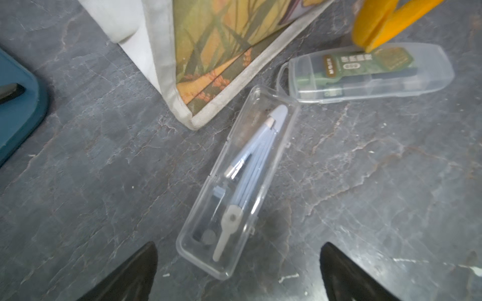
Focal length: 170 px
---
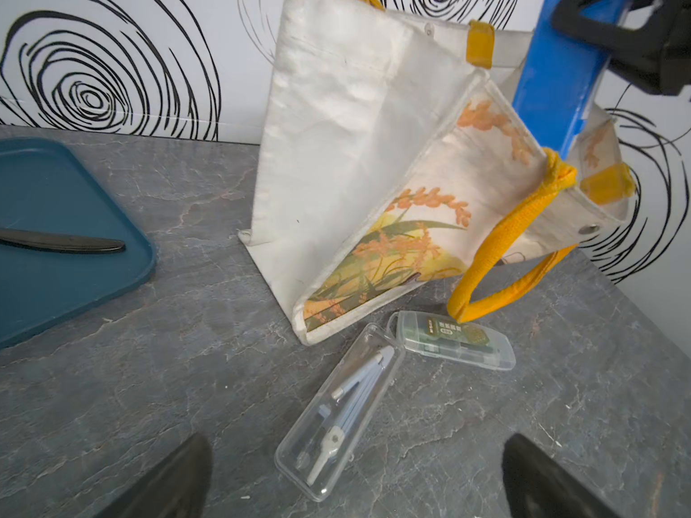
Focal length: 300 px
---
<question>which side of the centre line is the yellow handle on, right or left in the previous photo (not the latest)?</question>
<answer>Right.</answer>
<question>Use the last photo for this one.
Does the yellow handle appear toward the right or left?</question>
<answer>Right.</answer>
